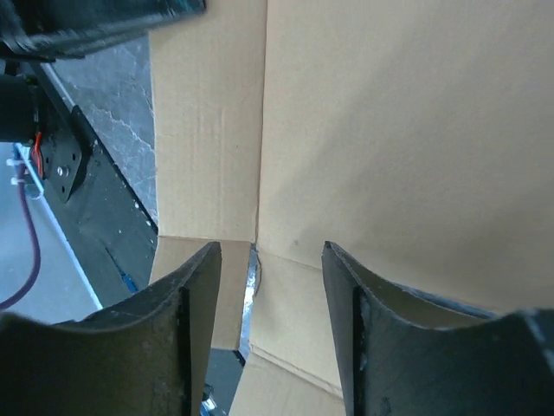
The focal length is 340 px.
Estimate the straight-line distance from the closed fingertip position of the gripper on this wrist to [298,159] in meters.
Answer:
0.052

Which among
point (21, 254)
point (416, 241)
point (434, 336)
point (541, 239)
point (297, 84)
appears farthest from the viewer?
point (21, 254)

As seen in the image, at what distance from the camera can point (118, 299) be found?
0.294 meters

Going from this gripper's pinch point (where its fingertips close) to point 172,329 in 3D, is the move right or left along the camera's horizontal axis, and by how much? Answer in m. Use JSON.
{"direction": "left", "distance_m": 0.021}

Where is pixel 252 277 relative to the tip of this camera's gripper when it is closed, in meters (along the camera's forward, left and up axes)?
(0.053, 0.012, -0.023)

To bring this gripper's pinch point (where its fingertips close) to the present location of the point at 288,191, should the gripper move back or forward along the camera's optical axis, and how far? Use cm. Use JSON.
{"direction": "forward", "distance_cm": 3.1}

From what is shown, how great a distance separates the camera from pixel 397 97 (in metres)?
0.142

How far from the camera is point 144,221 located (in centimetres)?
26.2

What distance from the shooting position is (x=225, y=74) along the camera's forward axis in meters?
0.173

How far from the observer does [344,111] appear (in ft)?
0.514

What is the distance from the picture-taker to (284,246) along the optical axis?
187mm

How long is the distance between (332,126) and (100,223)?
0.765 ft

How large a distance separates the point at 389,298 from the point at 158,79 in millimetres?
156

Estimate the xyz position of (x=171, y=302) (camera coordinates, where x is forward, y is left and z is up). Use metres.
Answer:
(0.084, 0.026, -0.023)

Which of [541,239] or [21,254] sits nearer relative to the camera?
[541,239]

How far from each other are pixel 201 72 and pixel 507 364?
173 millimetres

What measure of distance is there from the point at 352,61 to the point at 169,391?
0.472 ft

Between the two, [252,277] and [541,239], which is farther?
[252,277]

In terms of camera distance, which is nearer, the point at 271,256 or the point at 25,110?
the point at 271,256

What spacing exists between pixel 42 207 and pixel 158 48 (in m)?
0.288

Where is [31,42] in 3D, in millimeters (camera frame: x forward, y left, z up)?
(148, 108, 73)

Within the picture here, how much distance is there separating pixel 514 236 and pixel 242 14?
0.520 ft

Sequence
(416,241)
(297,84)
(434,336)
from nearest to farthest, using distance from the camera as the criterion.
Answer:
1. (434,336)
2. (416,241)
3. (297,84)

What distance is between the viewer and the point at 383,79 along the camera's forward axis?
0.145 m

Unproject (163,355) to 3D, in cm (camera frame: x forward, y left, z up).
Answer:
(7.1, 2.4, -3.1)

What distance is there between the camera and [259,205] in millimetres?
193

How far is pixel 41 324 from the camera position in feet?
0.129
